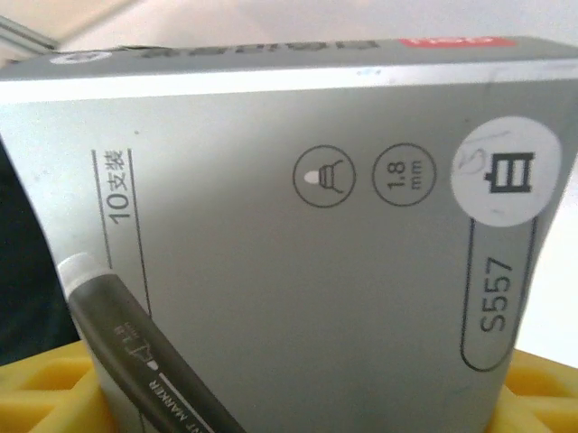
the box near (307, 225) distance from lens:
5 cm
closer to camera (the surface at (194, 126) vs the surface at (144, 32)):
the surface at (194, 126)
the surface at (274, 123) camera range:
5 cm
